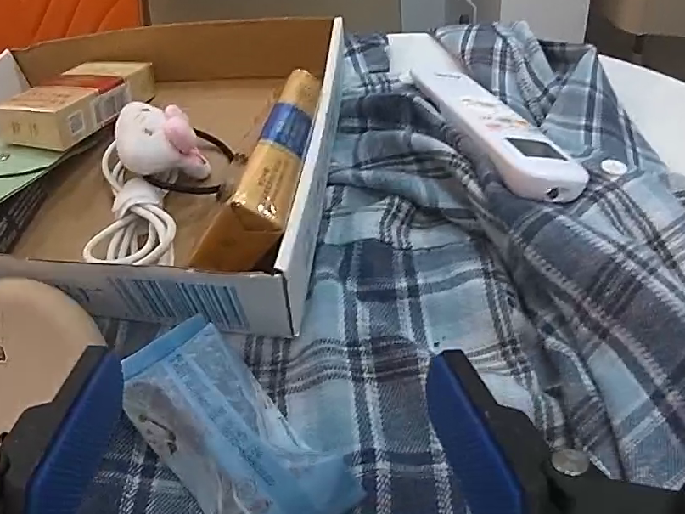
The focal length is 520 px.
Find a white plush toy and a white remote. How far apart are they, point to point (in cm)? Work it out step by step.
White plush toy: pixel (153, 140), depth: about 23.0 cm
White remote: pixel (501, 127), depth: about 21.5 cm
Offset in the image plane: about 15.6 cm
Depth offset = 23.0 - 21.5 = 1.5 cm
Distance = sqrt(offset in the image plane^2 + depth offset^2) = sqrt(15.6^2 + 1.5^2) = 15.7 cm
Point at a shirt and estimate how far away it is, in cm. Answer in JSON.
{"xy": [526, 331], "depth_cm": 16.9}
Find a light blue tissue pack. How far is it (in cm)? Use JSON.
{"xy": [238, 433], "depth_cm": 12.9}
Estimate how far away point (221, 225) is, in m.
0.176
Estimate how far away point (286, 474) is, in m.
0.126
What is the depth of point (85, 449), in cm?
8.8
